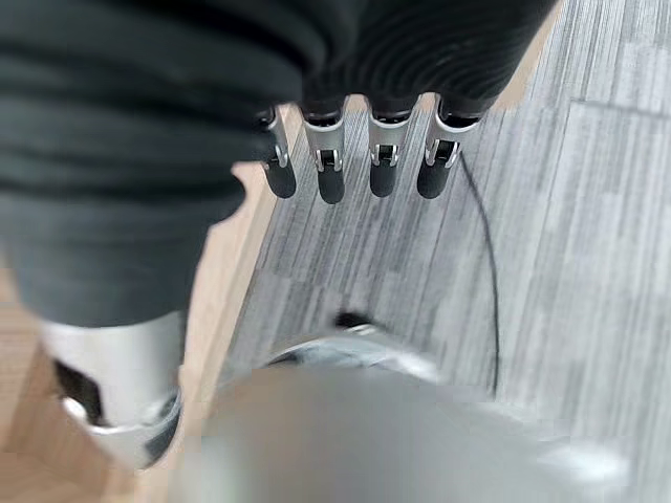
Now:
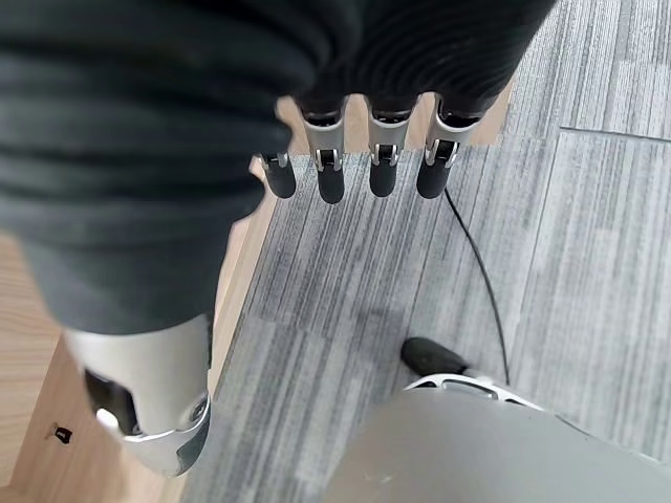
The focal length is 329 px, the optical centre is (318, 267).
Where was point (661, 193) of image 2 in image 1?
[660, 162]
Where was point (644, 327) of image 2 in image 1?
[644, 283]
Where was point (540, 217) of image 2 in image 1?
[552, 181]
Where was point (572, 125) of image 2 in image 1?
[582, 97]
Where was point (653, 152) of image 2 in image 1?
[654, 126]
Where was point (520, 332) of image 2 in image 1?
[533, 288]
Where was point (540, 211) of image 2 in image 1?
[552, 175]
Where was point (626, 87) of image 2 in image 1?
[631, 66]
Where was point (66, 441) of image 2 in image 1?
hidden
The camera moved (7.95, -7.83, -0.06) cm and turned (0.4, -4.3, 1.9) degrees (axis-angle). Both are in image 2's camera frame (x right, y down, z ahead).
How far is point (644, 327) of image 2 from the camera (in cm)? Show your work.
Same point in image 1: (644, 283)
Lens distortion: small
Without the rotation = (644, 283) rotated by (-0.4, 4.3, -1.9) degrees = (698, 275)
Disparity in x = 698 − 644 = 54 px
Pixels from centre = 698 − 318 = 380 px
Depth = (focal length × move right − pixels from centre × move ahead) ÷ disparity = (329 × 7.95 − 380 × (-0.06)) ÷ 54 = (2615.55 − (-22.8)) ÷ 54 = 2638.35 ÷ 54 = 48.9 cm
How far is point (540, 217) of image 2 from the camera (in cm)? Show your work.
Same point in image 1: (552, 181)
Lens distortion: small
Without the rotation = (552, 181) rotated by (-0.4, 4.3, -1.9) degrees = (588, 170)
Disparity in x = 588 − 540 = 48 px
Pixels from centre = 588 − 318 = 270 px
Depth = (focal length × move right − pixels from centre × move ahead) ÷ disparity = (329 × 7.95 − 270 × (-0.06)) ÷ 48 = (2615.55 − (-16.2)) ÷ 48 = 2631.75 ÷ 48 = 54.8 cm
